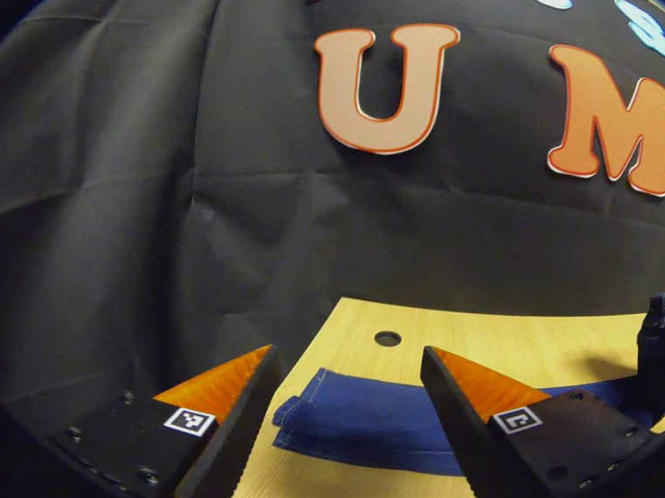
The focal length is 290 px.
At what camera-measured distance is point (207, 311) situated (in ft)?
1.87

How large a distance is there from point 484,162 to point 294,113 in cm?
40.9

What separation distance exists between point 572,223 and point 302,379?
2.055ft

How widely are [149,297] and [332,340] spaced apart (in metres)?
0.38

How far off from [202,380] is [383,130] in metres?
0.53

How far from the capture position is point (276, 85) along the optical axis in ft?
1.65

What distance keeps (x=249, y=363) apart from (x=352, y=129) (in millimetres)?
521

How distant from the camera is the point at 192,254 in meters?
0.56

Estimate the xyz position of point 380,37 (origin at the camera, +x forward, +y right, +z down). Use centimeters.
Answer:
(40.5, 9.0, -48.8)

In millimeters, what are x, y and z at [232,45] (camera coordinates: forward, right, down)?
(450, -246, -528)

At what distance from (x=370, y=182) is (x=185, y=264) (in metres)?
0.45

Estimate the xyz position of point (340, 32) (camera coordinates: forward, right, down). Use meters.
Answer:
(0.430, 0.008, -0.529)

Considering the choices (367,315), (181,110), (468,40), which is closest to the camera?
(468,40)

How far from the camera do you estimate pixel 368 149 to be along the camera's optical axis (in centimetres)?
51.5

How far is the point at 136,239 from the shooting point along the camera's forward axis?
423 mm

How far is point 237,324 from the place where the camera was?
1.925 feet

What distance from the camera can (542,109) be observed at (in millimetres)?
348

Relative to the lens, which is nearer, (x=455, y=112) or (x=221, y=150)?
(x=455, y=112)

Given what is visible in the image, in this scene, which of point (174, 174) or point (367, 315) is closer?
point (174, 174)

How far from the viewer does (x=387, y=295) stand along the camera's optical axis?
0.65m

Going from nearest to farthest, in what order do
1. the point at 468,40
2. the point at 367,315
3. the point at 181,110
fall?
the point at 468,40, the point at 181,110, the point at 367,315

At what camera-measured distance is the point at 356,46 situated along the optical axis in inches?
16.98
